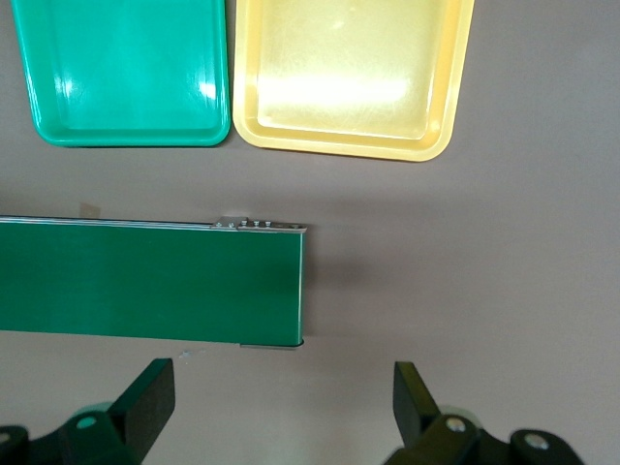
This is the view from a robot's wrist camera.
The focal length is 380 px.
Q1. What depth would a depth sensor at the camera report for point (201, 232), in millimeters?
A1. around 450 millimetres

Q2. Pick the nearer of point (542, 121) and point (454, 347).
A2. point (542, 121)

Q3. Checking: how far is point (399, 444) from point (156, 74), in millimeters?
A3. around 649 millimetres

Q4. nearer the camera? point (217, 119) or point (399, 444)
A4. point (217, 119)

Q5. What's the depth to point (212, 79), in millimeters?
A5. around 470 millimetres

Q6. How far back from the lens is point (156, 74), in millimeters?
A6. around 471 millimetres

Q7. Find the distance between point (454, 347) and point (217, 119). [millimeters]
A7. around 461 millimetres

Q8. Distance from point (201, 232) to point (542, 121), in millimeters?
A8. around 444 millimetres

